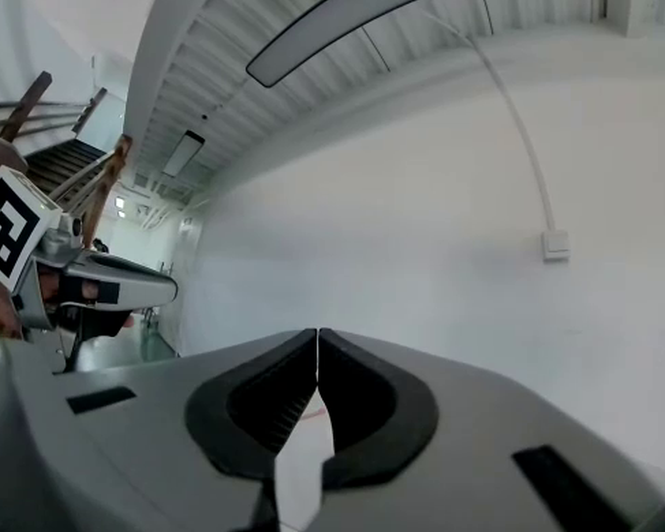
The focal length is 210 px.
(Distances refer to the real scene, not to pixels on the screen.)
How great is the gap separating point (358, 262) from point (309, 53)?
101.8cm

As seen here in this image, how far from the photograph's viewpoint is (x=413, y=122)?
81.6 centimetres

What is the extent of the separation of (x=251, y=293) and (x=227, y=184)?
1.503m

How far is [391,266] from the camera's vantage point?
0.793 meters

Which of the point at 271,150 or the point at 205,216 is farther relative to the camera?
the point at 205,216

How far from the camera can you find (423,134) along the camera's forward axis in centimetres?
77.8

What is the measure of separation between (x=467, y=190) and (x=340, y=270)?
610 millimetres

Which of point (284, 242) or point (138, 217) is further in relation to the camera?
point (138, 217)

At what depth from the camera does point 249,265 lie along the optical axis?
1.400m

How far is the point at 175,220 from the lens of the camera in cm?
326.1

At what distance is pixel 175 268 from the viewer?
8.533ft

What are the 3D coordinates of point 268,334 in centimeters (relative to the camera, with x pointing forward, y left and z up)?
(114.3, 36.0, -40.0)

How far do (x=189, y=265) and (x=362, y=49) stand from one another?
2.773m

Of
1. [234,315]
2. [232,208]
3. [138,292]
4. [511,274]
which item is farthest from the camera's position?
[232,208]

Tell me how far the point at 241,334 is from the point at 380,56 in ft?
6.659

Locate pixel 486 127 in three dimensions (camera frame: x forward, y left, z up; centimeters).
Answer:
(60.9, -63.4, 52.8)

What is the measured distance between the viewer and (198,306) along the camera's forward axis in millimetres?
1822

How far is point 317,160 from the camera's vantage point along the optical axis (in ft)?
3.886

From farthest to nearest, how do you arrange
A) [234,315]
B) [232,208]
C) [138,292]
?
[232,208] > [234,315] > [138,292]

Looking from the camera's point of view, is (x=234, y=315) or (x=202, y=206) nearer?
(x=234, y=315)

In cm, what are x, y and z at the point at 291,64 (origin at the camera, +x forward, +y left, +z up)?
(72.5, 19.6, 99.1)

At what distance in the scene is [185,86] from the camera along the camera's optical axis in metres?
1.083

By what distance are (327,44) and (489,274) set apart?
1146mm
